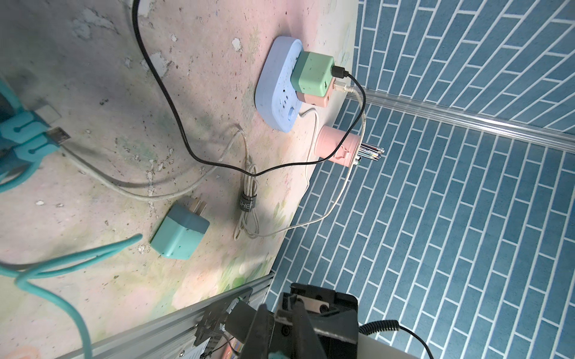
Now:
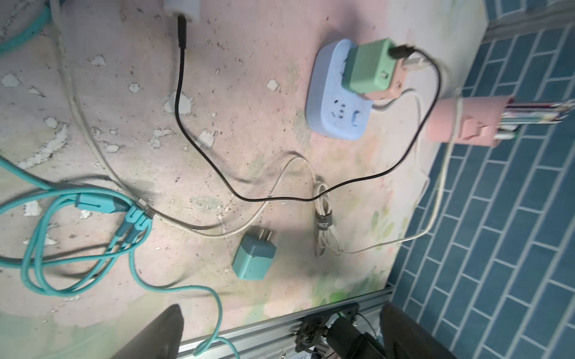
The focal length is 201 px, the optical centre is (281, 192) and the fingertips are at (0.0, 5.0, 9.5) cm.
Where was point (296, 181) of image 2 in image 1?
[232, 156]
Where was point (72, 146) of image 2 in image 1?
out of view
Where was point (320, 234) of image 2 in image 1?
[242, 216]
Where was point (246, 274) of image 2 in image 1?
[174, 250]
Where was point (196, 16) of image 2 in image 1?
out of view
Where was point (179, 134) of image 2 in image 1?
[124, 38]
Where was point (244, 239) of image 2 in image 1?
[171, 210]
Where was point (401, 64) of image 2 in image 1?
[333, 82]
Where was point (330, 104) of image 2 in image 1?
[280, 91]
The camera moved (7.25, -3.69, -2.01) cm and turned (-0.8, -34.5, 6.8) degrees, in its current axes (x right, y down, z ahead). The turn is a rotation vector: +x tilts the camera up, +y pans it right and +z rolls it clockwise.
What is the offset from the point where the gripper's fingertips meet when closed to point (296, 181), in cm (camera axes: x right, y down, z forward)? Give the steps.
Match in image 1: (232, 156)
Lens distortion: small
Corrected for the turn = (232, 156) rotated by (0.8, 34.5, -6.8) degrees = (353, 151)
Parallax in x = 353 - 296 = 57 px
Pixels from centre = 353 - 281 = 72 px
Depth = (focal length * move right - pixels from centre * move ahead) / parallax = (201 * 7.25 - 72 * (-2.01)) / 57 = (1457.25 - (-144.72)) / 57 = 1601.97 / 57 = 28.1 cm
Right of the camera: about 2.1 cm
Down from the camera: about -1.3 cm
From the fingertips = (right, down, depth) - fingertips = (2.1, -1.3, 28.1) - (0.0, 5.0, 9.5) = (2.1, -6.3, 18.6) cm
If I closed now, would that point be between the fingertips? no
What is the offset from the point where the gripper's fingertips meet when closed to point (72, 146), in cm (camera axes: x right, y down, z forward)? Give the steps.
Match in image 1: out of view, so can't triangulate
Estimated depth: about 14.6 cm
Right of the camera: about -15.1 cm
Down from the camera: about -3.2 cm
From the fingertips = (right, down, depth) - fingertips = (-15.1, -3.2, 14.6) - (0.0, 5.0, 9.5) = (-15.1, -8.2, 5.1) cm
If I closed now, would that point be between the fingertips? no
